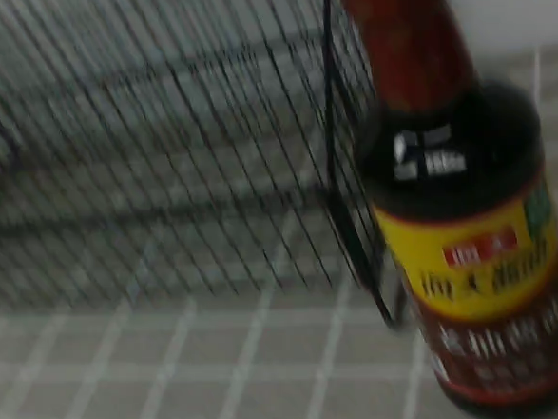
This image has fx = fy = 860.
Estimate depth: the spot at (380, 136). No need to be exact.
The camera is 12in from the spot at (380, 136).
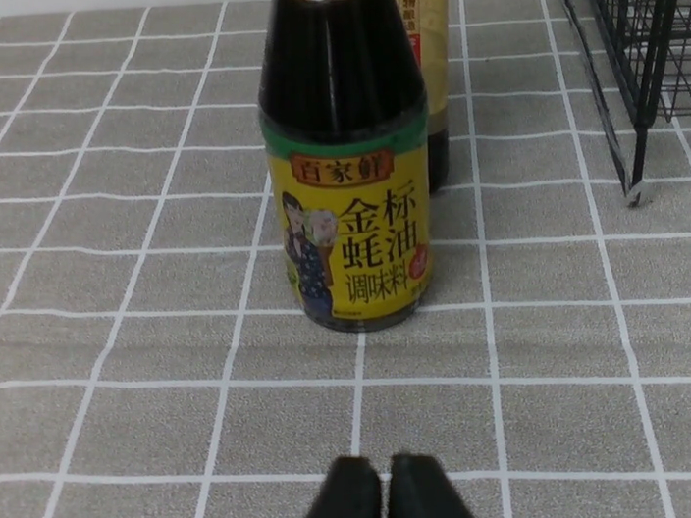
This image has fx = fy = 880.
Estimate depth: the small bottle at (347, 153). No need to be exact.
The camera is 11in from the small bottle at (347, 153).
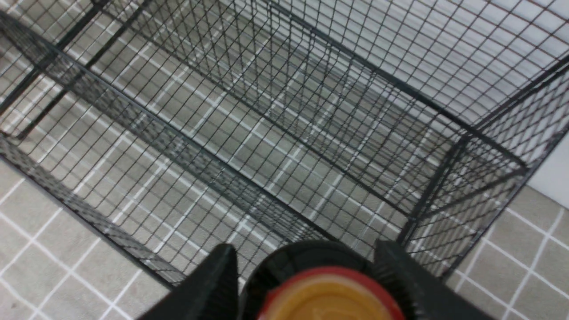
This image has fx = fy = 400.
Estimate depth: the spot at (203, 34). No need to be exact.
The camera is 17in from the spot at (203, 34).
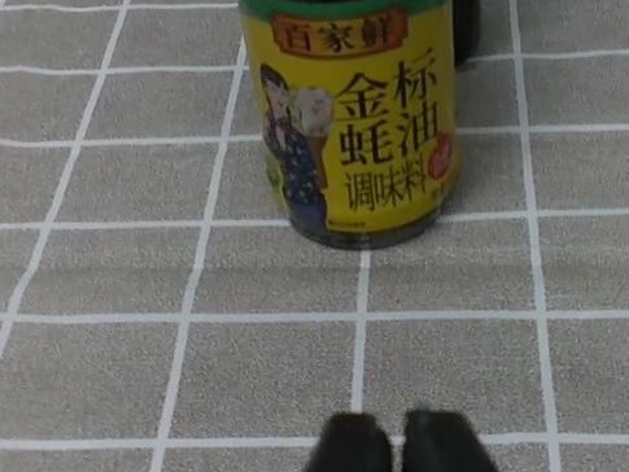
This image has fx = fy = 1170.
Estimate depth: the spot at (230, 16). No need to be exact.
The camera is 16in from the spot at (230, 16).
